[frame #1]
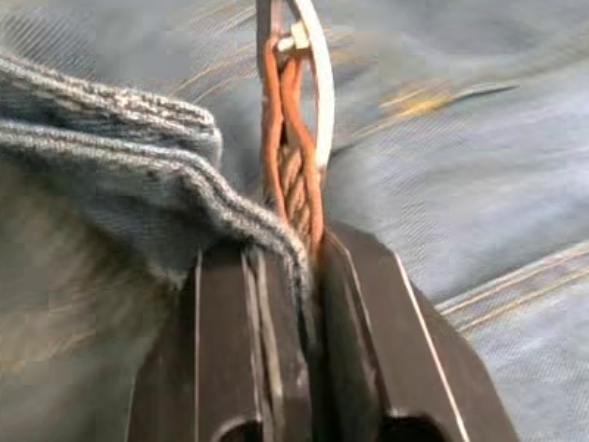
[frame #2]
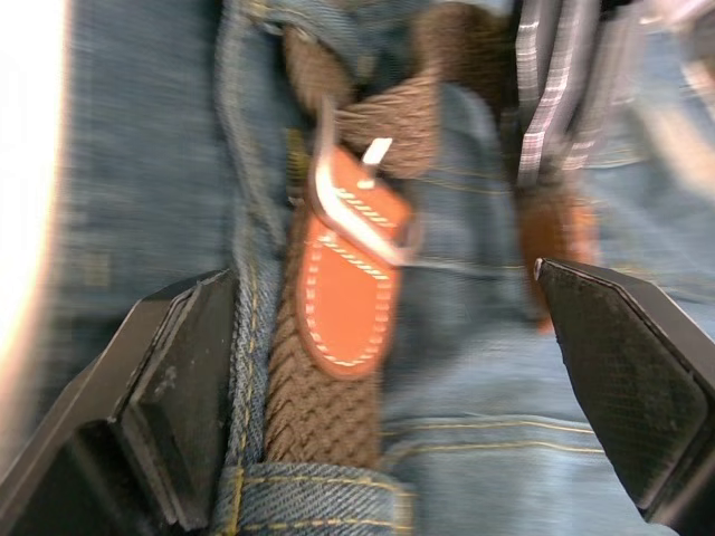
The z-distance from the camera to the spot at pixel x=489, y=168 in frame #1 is 0.190 m.
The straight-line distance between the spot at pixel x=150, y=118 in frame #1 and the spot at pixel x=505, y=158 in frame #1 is 0.142 m.
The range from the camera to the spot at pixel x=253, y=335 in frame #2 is 0.095 m.
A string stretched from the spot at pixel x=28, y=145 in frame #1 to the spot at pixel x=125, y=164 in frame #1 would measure 0.018 m.
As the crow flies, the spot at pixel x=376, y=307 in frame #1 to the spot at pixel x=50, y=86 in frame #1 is 0.054 m.
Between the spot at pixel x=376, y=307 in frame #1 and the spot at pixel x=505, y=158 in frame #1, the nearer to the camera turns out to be the spot at pixel x=376, y=307 in frame #1.
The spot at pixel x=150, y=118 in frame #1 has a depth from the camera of 0.086 m.
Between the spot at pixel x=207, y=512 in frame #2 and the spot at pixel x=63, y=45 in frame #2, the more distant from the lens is the spot at pixel x=63, y=45 in frame #2.
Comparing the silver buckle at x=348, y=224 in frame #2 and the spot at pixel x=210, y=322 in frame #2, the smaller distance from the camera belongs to the spot at pixel x=210, y=322 in frame #2.
